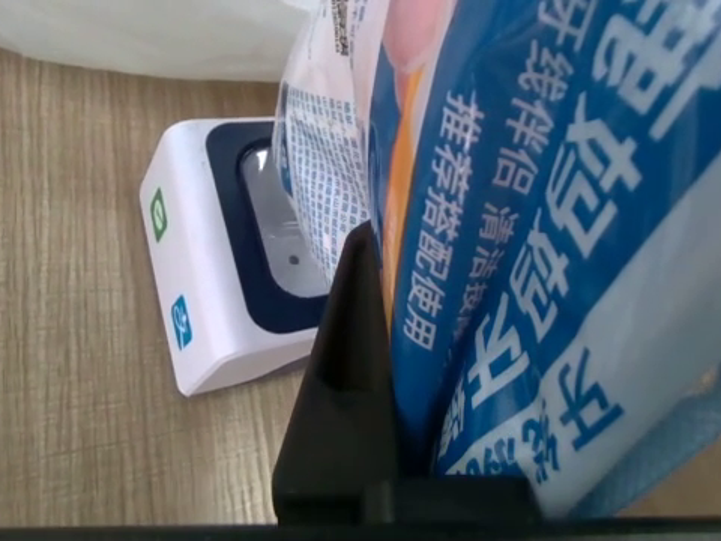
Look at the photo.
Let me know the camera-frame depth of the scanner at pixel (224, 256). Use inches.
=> Roughly 6.6 inches.
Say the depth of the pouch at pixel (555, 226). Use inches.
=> Roughly 2.3 inches.
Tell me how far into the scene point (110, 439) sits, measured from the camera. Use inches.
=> Roughly 7.0 inches.
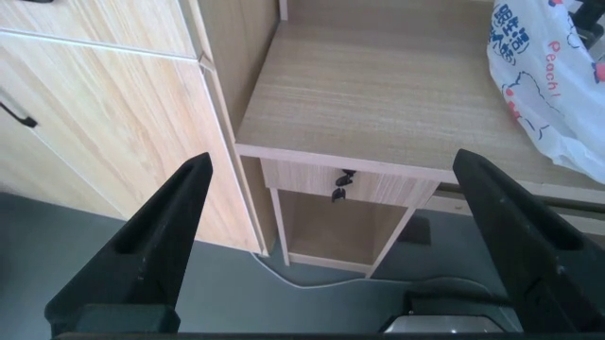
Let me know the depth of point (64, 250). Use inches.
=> Roughly 43.8 inches.
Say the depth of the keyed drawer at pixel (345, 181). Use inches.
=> Roughly 18.9 inches.
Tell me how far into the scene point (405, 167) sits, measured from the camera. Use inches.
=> Roughly 17.0 inches.
